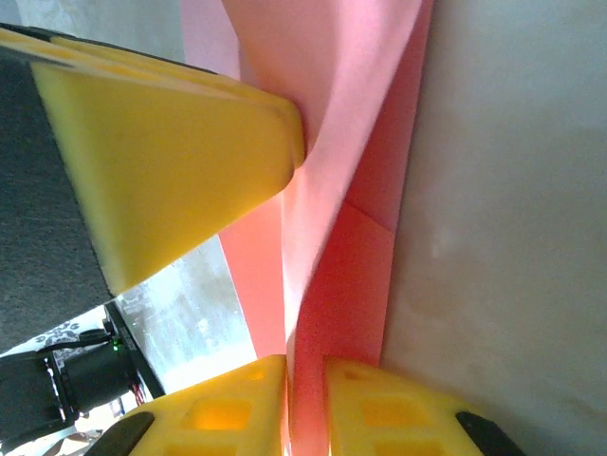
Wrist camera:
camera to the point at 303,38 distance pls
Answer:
Approx. 0.081 m
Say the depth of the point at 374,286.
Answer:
Approx. 0.080 m
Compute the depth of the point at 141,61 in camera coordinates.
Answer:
Approx. 0.087 m
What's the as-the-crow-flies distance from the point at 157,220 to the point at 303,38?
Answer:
Approx. 0.051 m
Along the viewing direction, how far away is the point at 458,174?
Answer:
Approx. 0.062 m
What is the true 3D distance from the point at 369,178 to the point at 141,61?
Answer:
Approx. 0.061 m
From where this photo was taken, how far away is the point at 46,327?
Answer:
Approx. 0.064 m
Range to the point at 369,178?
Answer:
Approx. 0.074 m
